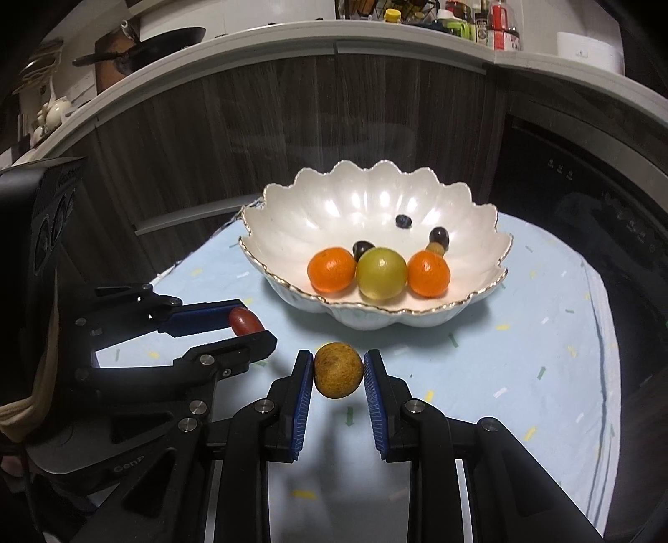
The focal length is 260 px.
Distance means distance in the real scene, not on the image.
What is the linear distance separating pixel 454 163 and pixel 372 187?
0.36 meters

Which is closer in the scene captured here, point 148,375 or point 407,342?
point 148,375

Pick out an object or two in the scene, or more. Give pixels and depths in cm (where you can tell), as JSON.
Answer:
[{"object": "beige strap", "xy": [25, 409]}, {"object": "pale counter", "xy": [292, 42]}, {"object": "round brown-yellow fruit", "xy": [338, 370], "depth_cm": 11.2}]

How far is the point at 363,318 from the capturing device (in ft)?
0.56

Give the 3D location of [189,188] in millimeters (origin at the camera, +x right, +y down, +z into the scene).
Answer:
(-353, -239, 511)

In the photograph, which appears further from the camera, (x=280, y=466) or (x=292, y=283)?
(x=292, y=283)

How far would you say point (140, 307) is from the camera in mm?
113

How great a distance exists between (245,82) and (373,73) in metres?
0.26

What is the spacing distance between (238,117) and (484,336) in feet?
1.85

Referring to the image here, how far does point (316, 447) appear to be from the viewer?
0.15m

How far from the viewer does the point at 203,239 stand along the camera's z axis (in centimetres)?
61.4

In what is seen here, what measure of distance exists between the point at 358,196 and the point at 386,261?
17.3cm

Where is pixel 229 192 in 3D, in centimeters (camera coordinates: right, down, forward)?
(-25.3, -22.6, 54.4)

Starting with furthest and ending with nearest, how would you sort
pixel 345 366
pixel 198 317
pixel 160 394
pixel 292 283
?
pixel 292 283 > pixel 198 317 > pixel 345 366 > pixel 160 394

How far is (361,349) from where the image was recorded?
213mm

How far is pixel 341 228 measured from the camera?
0.33m

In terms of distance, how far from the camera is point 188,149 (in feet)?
1.46

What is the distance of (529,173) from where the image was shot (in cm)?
40.6
